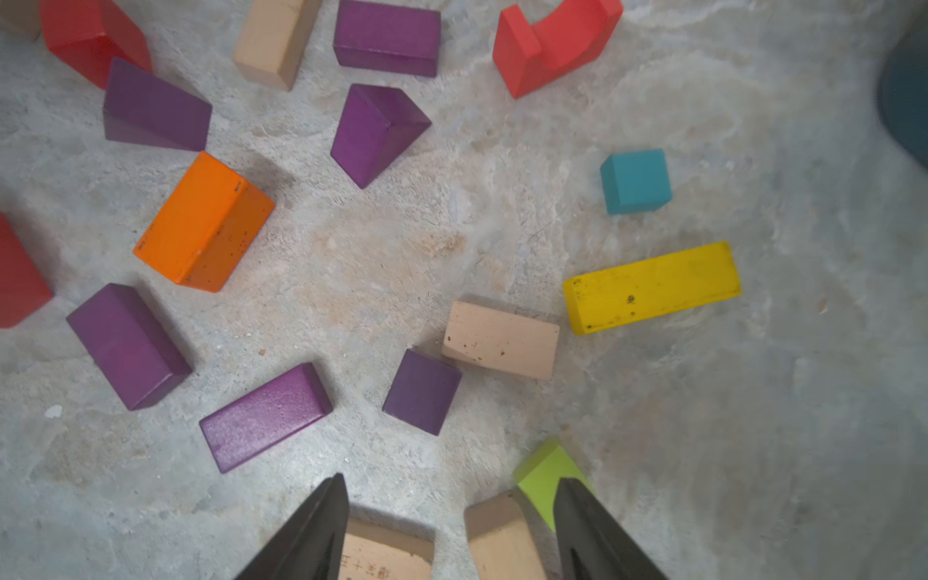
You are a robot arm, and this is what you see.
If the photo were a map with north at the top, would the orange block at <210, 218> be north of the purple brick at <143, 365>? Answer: yes
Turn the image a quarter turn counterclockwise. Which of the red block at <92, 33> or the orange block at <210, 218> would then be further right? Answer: the orange block
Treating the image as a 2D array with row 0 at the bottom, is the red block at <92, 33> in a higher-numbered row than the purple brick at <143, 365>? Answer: yes
